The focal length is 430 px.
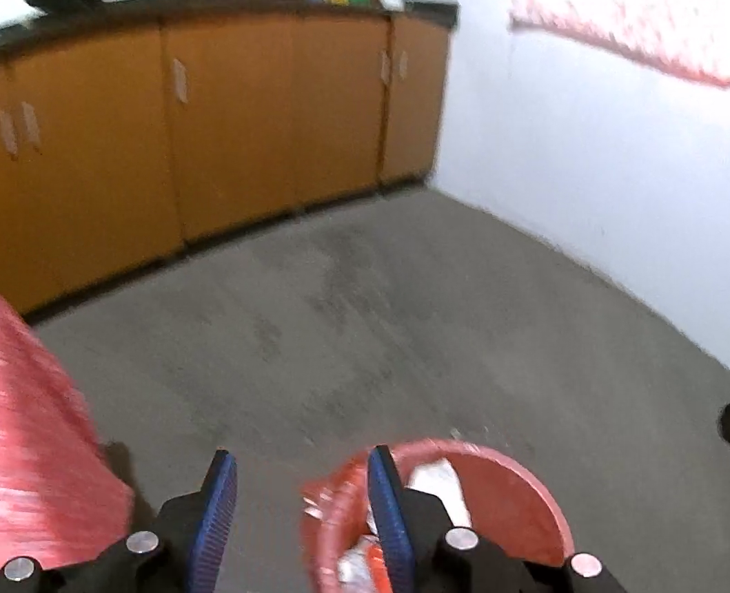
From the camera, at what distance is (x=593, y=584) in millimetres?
61

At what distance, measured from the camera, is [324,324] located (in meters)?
1.037

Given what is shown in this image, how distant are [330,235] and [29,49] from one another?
106.6cm

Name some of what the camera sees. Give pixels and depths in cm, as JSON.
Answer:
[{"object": "red trash bin", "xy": [532, 497], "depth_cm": 42.9}]

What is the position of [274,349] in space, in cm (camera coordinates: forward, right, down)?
(94.6, -20.5, 12.0)

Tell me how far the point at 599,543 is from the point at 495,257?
0.994 m

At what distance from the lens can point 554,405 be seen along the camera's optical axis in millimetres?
901

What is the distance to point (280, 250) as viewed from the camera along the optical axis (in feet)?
4.248

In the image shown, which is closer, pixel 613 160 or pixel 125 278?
pixel 125 278

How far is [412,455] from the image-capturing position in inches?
17.89

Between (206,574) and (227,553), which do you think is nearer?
(206,574)

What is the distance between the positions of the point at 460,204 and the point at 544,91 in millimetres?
620

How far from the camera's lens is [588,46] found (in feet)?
3.747

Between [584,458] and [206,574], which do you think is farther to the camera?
[584,458]

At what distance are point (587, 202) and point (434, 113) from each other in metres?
0.712

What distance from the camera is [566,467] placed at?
76.1cm

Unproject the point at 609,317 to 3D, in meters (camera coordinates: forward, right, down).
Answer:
(1.235, 0.810, 0.043)

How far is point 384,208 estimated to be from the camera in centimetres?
163.4
